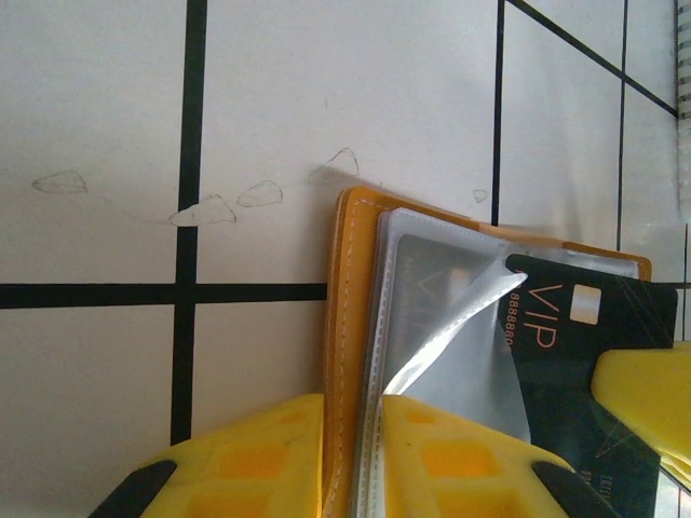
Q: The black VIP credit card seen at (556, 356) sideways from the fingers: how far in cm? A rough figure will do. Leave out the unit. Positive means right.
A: 6
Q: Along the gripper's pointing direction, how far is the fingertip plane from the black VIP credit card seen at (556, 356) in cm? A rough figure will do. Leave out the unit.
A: 3
